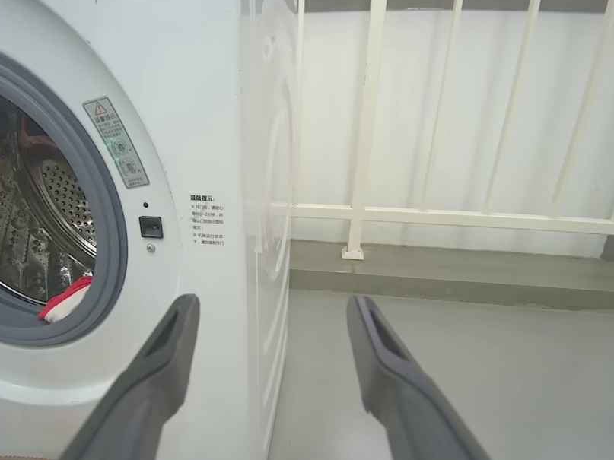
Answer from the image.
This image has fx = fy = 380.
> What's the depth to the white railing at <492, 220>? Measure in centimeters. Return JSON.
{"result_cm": 130}
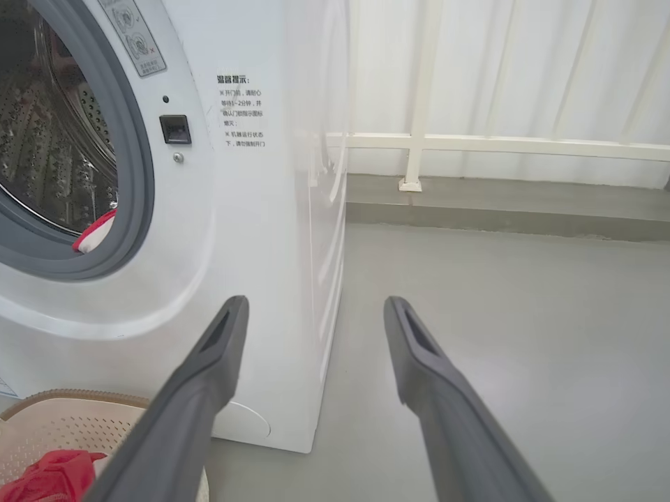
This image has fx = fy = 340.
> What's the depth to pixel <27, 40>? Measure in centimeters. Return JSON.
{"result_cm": 55}
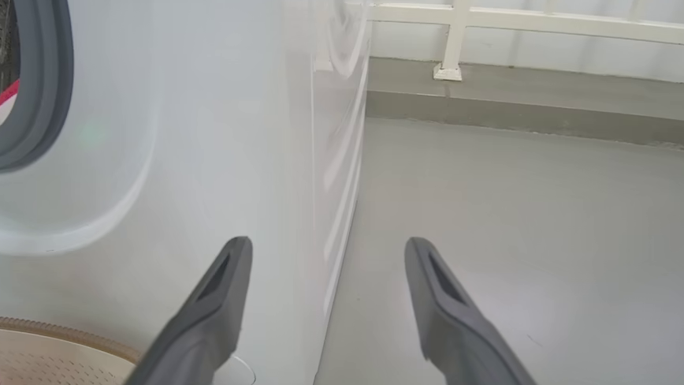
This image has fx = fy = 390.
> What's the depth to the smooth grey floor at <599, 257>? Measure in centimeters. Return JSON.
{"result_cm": 68}
